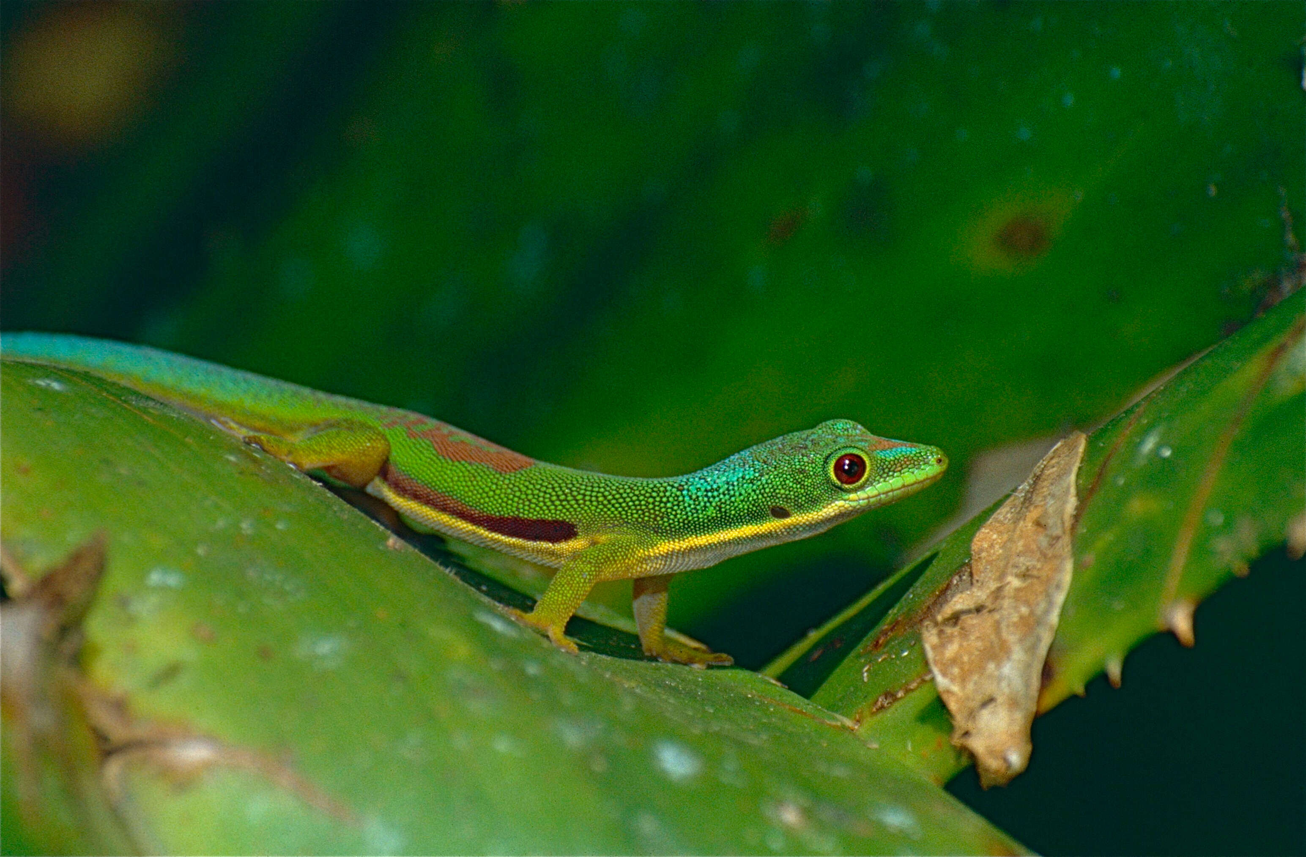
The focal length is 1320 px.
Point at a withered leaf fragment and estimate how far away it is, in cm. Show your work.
Position in the image: (1007, 617)
Opposite edges: (981, 781), (1070, 435)
Span in pixels = √((1070 − 981)² + (781 − 435)²) = 357 px
Real span ≈ 2.7 cm
Depth = focal length × real span ÷ span in pixels = 1320 × 2.7 ÷ 357 = 10.0 cm
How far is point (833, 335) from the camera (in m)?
0.137
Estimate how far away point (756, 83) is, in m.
0.144
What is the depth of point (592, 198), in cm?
14.7
